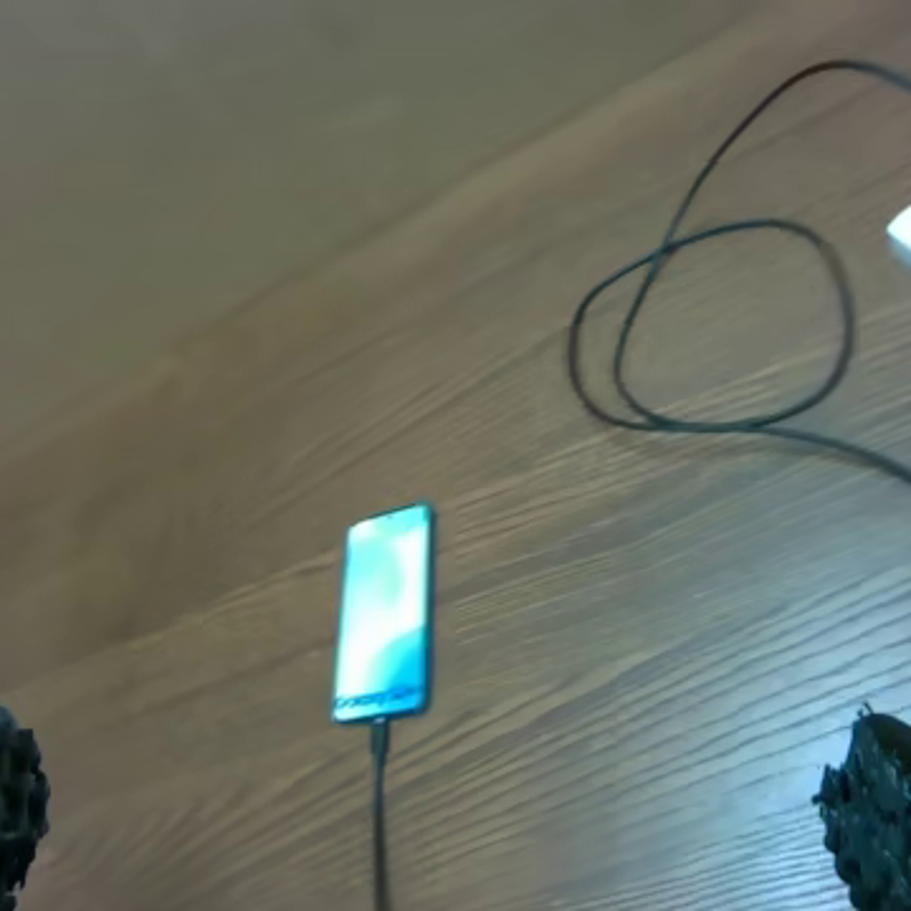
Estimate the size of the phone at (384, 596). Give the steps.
True span: about 15.6 cm
Endpoints: (382, 718), (386, 513)
Span in pixels = sqrt((386 - 382)^2 + (718 - 513)^2) = 205 px
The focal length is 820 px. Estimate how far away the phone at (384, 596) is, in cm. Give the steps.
Distance from the camera = focal length * true span / span in pixels = 820 * 15.6 / 205 = 62.4 cm
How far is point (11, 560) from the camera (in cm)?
90.4
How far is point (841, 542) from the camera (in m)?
0.47
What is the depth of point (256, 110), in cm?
76.9
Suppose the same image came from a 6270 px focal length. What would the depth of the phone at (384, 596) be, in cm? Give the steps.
Distance from the camera = focal length * true span / span in pixels = 6270 * 15.6 / 205 = 477.1 cm
